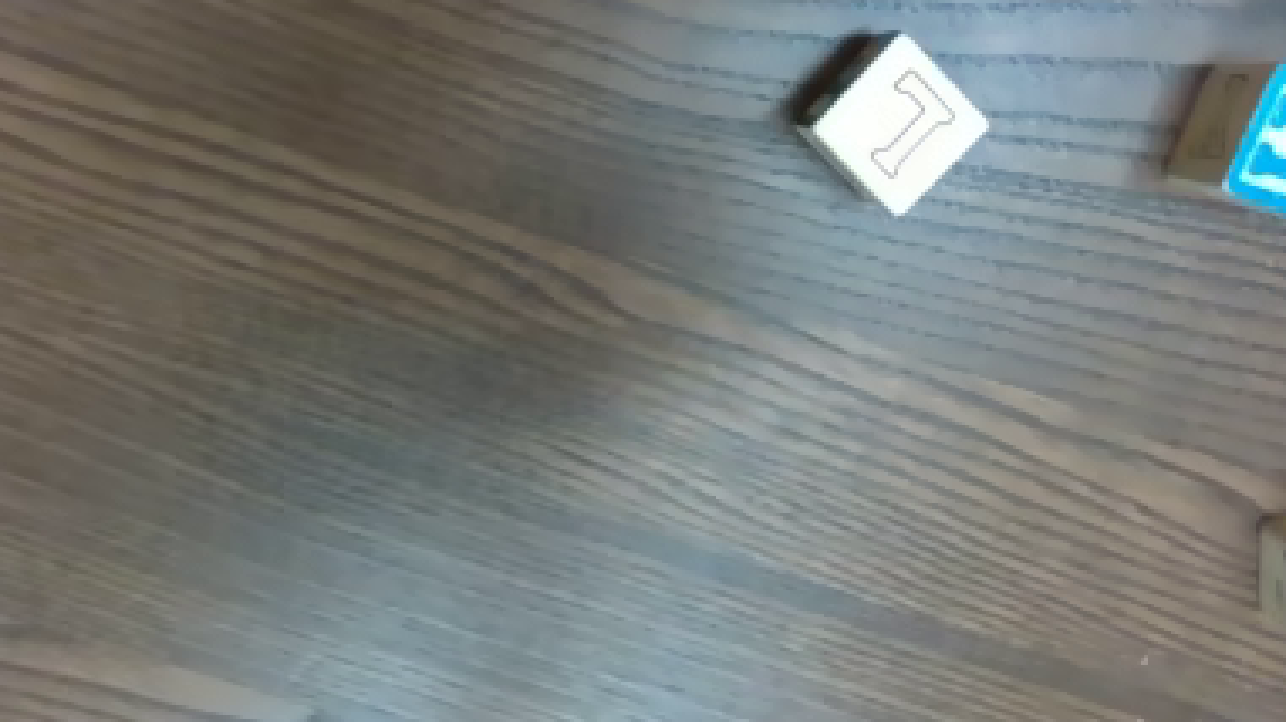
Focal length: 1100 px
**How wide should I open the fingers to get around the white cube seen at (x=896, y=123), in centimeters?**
3.3 centimeters

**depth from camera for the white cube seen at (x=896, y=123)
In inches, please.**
10.0 inches

